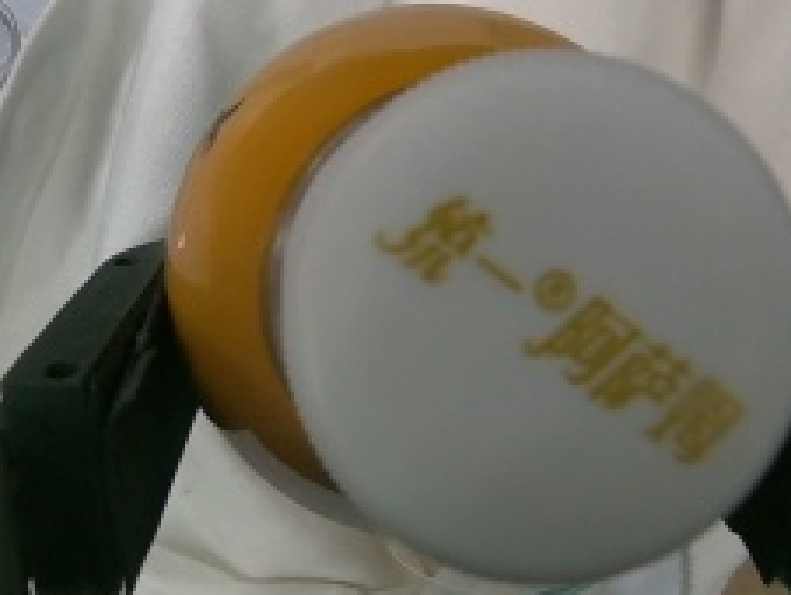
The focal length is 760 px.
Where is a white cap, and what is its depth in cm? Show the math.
Position in the image: (544, 313)
Opposite edges: (309, 435), (782, 198)
Size in the image = sqrt((782 - 309)**2 + (435 - 198)**2) = 529 px
Physical size ~ 3.8 cm
Distance = focal length * physical size / size in the image = 760 * 3.8 / 529 = 5.5 cm
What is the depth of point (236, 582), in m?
0.195
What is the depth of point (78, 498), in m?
0.070
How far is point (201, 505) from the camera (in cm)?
19.1
